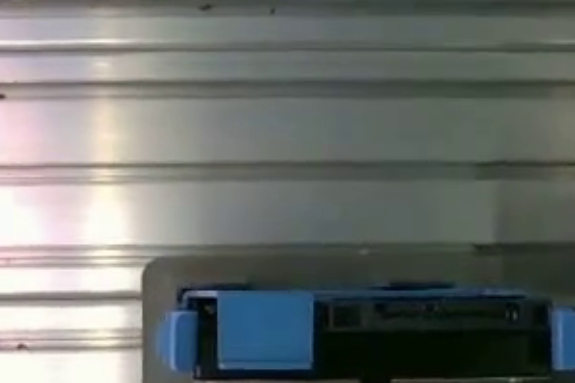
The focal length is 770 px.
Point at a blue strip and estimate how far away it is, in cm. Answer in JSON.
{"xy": [564, 320], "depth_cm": 20.4}
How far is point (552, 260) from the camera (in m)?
0.368
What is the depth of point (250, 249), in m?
0.367
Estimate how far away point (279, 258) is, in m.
0.366
